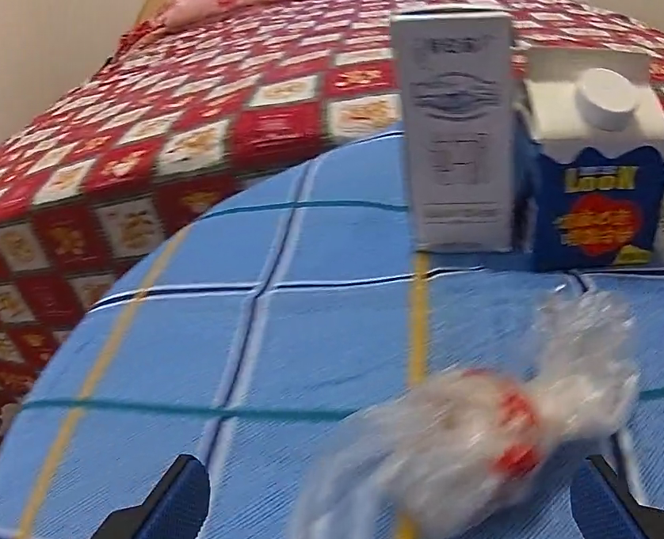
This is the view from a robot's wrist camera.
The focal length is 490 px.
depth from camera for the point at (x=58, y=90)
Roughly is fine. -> 234 cm.
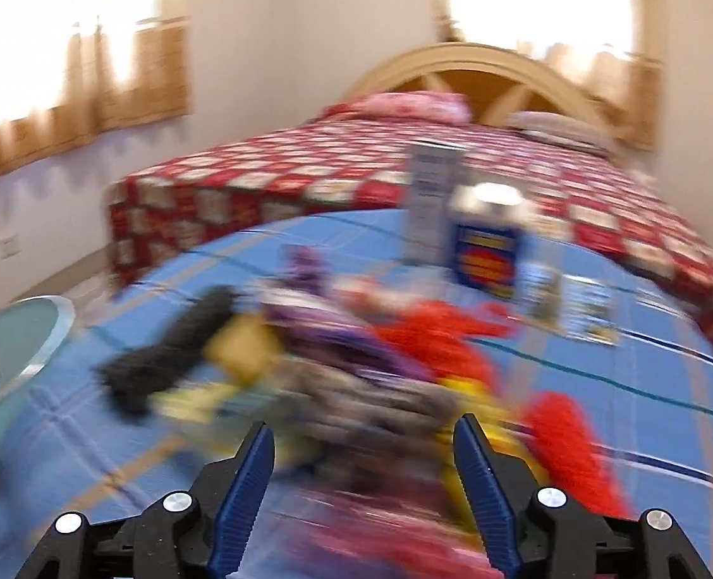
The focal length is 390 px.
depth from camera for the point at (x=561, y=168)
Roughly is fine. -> 116 cm.
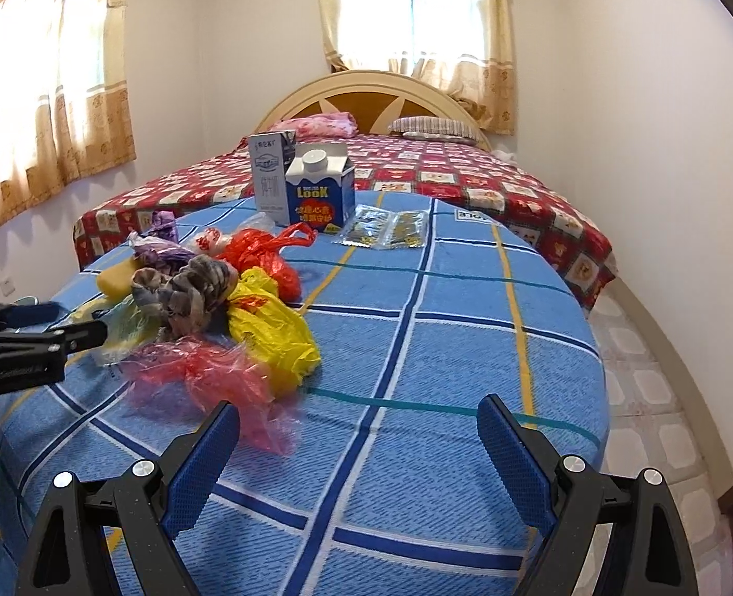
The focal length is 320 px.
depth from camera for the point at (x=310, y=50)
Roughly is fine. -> 206 cm.
